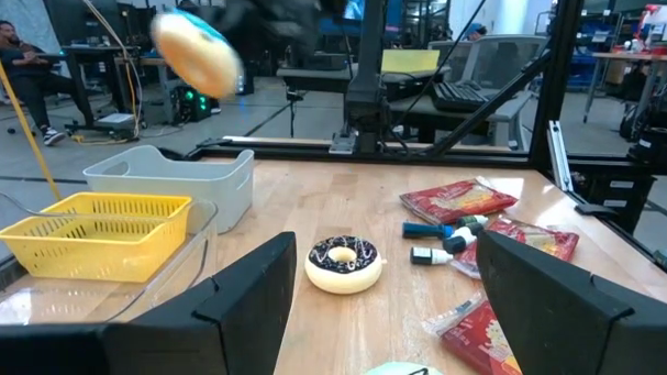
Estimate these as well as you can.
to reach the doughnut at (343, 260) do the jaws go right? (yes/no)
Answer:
No.
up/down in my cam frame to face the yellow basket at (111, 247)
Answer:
Down.
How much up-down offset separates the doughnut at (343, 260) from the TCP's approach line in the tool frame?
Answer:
Down: 16.2 cm.
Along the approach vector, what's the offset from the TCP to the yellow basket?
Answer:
About 21.3 cm.
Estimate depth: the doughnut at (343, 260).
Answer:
About 39.5 cm.
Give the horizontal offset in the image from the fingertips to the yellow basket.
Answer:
Left: 25.3 cm.
